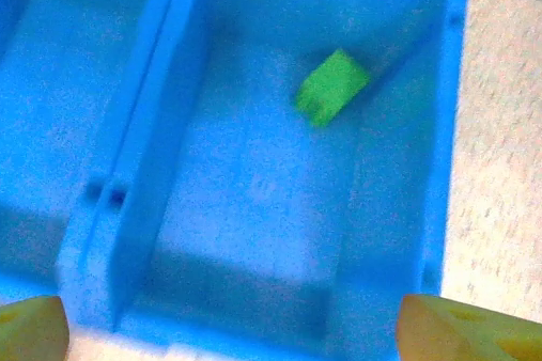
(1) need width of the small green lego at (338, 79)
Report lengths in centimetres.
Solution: 3.2
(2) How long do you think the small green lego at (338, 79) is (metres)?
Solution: 0.049
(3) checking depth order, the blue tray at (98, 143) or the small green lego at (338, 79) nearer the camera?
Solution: blue tray
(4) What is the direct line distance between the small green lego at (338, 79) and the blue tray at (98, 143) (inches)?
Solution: 6.9
